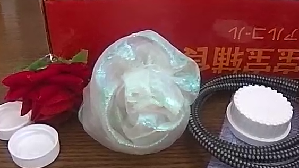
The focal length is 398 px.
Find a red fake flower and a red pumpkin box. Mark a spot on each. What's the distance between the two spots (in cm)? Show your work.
Red fake flower: pixel (49, 90), depth ≈ 22.2 cm
Red pumpkin box: pixel (256, 31), depth ≈ 24.4 cm
Difference in the image plane ≈ 13.2 cm
Depth difference = 24.4 - 22.2 = 2.2 cm
Straight-line distance = sqrt(difference in the image plane^2 + depth difference^2) = sqrt(13.2^2 + 2.2^2) = 13.4 cm
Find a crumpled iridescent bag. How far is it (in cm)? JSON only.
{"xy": [139, 95], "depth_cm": 19.1}
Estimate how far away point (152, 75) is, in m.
0.194
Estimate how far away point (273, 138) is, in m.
0.223
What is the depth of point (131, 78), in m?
0.192
